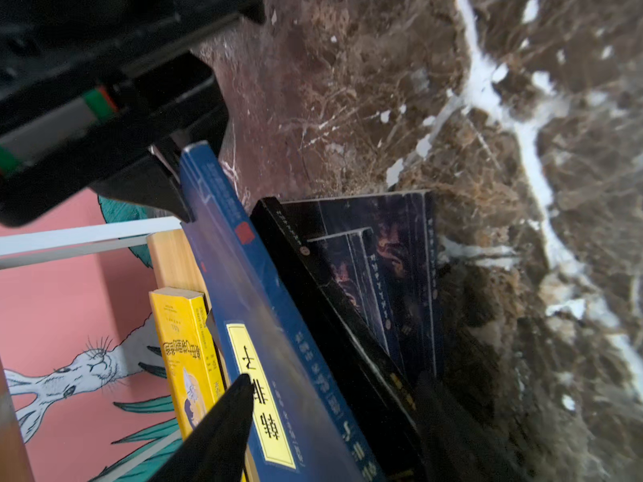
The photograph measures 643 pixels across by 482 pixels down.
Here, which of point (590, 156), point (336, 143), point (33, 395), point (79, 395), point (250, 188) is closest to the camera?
point (590, 156)

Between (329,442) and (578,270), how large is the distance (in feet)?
0.374

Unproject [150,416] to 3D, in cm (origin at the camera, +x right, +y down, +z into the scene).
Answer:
(-32.3, 31.2, 53.8)

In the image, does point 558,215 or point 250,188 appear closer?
point 558,215

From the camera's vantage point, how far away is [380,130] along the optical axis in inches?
5.78

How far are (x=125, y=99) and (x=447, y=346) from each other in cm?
16.6

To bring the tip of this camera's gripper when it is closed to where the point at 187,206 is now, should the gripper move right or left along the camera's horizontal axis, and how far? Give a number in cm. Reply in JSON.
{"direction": "left", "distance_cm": 6.8}

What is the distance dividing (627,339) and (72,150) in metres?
0.187

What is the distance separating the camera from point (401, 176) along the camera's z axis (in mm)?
143

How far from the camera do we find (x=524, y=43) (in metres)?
0.096

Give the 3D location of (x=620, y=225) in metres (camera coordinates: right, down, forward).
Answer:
(0.103, -0.005, 0.088)

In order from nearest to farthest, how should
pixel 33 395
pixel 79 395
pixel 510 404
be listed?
pixel 510 404 → pixel 33 395 → pixel 79 395

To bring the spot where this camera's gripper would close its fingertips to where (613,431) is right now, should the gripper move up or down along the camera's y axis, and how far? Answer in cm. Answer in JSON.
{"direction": "down", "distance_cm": 2.1}

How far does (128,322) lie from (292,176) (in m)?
0.504

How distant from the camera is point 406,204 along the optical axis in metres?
0.130

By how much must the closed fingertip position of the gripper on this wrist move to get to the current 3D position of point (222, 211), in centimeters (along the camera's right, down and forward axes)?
(-4.0, -5.8, 0.2)

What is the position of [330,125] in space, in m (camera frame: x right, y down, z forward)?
(0.006, -0.070, 0.171)

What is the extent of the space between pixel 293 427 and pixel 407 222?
10.7 cm

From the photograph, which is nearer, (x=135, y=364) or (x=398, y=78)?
(x=398, y=78)

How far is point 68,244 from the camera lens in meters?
0.216

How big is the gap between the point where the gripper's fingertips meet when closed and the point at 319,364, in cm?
1.0

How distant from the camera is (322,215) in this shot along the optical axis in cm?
17.2

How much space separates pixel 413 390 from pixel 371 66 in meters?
0.144

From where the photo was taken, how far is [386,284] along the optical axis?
148 mm

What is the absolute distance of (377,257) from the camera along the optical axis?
0.480 ft

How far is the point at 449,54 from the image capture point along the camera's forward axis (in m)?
0.115

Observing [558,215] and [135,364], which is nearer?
[558,215]
